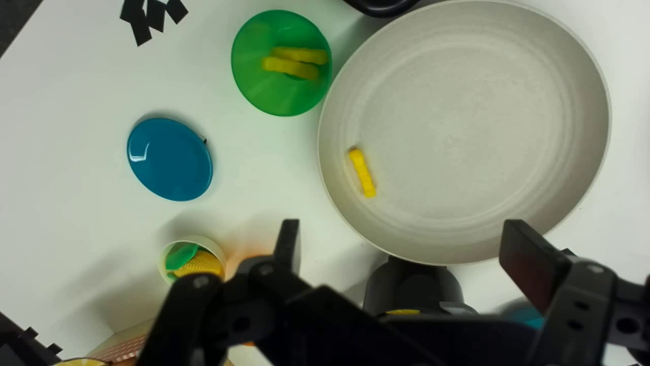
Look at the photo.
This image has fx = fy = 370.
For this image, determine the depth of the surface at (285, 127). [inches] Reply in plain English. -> In camera coordinates, the surface at (285, 127) has a depth of 15.0 inches.
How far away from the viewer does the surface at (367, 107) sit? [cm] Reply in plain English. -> The distance from the camera to the surface at (367, 107) is 35.5 centimetres.
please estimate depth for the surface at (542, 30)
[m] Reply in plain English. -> The distance between the lens and the surface at (542, 30) is 0.292 metres.
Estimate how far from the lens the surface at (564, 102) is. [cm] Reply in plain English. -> The distance between the lens and the surface at (564, 102) is 33.0 centimetres.
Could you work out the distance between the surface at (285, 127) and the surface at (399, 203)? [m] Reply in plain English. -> The vector from the surface at (285, 127) to the surface at (399, 203) has a length of 0.144 metres.
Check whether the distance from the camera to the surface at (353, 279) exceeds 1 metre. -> no
